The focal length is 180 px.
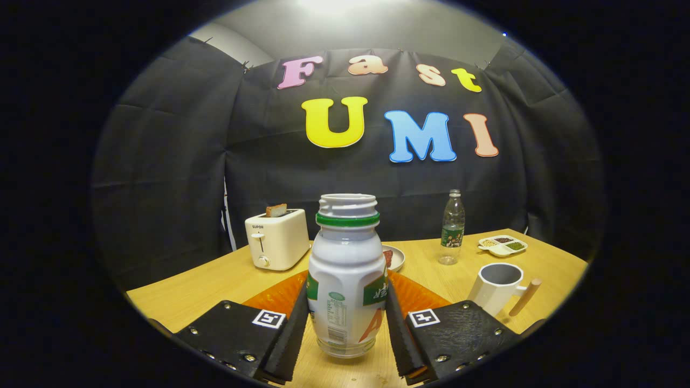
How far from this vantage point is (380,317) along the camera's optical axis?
0.103 meters

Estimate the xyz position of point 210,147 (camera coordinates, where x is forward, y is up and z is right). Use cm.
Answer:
(62.7, 30.1, -68.1)

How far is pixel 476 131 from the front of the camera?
2.375ft

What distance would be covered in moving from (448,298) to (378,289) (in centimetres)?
25.2

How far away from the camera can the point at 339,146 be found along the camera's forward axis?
77.3 cm

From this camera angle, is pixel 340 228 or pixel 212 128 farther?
pixel 212 128

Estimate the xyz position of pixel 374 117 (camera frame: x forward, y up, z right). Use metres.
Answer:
(0.761, 0.464, 0.119)

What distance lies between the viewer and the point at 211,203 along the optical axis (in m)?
0.663

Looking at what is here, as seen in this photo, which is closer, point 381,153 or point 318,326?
point 318,326

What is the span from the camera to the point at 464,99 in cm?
71.1

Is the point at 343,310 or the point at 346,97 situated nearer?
the point at 343,310

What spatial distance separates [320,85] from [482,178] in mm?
1039

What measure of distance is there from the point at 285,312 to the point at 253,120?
1.012 meters

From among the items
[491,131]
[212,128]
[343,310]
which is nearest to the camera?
[343,310]

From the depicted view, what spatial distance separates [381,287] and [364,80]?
1048mm

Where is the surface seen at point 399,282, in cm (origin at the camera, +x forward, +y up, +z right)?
(11.1, -6.8, 3.6)

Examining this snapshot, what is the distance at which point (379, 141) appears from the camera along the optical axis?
30.28 inches

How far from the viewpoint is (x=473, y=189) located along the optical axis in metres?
0.753

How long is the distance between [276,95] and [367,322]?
3.568ft

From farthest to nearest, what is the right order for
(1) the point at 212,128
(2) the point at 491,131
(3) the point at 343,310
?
(2) the point at 491,131, (1) the point at 212,128, (3) the point at 343,310

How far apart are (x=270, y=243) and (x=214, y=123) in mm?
786

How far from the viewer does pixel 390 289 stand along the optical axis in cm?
10.5

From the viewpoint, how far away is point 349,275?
3.55 inches
